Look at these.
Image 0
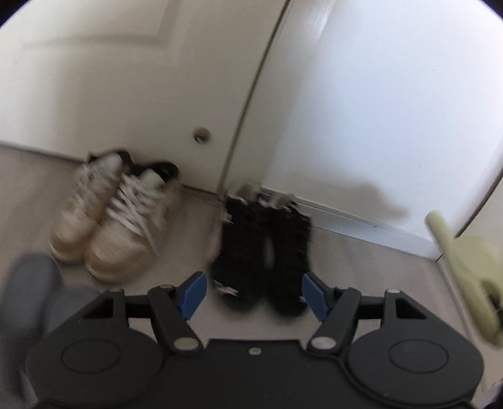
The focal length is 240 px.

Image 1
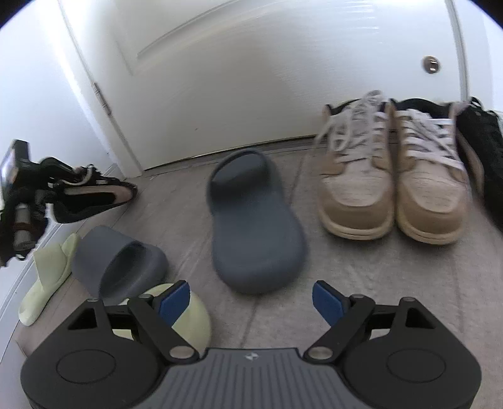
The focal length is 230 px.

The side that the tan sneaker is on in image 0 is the left.
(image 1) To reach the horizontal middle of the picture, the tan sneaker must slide left.
